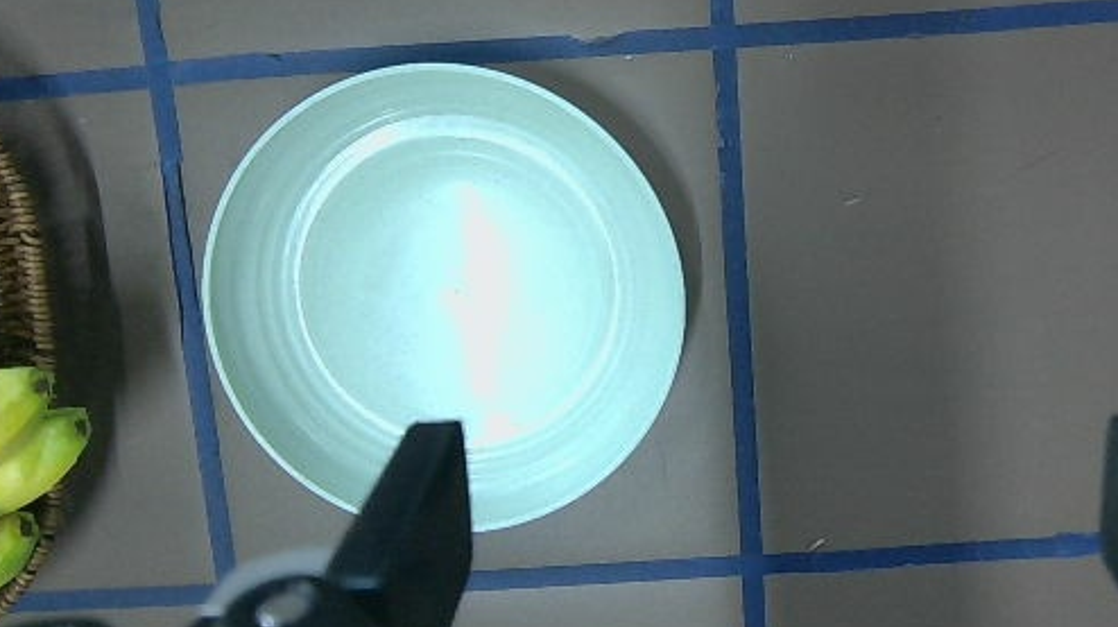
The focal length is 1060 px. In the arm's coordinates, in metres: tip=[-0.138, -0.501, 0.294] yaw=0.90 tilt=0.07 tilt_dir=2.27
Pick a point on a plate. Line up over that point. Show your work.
Plate: at (435, 245)
Going straight down, the gripper lands at: (741, 183)
Offset right in the image: about -0.130 m
Offset up in the image: about -0.024 m
Image right, in the arm's axes = (cos(yaw), sin(yaw)) = (cos(0.90), sin(0.90)) = (0.622, 0.783)
Image up, in the arm's axes = (-sin(yaw), cos(yaw)) = (-0.783, 0.622)
Move = offset right * image right + offset up * image up = -0.130 * (0.622, 0.783) + (-0.024) * (-0.783, 0.622) = (-0.062, -0.117) m
Goal = tip + move = (-0.138, -0.501) + (-0.062, -0.117) = (-0.200, -0.618) m
Distance to move = sqrt((-0.062)^2 + (-0.117)^2) = 0.132 m
Lined up already (within 0.02 m)? 0.132 >= 0.02, so no
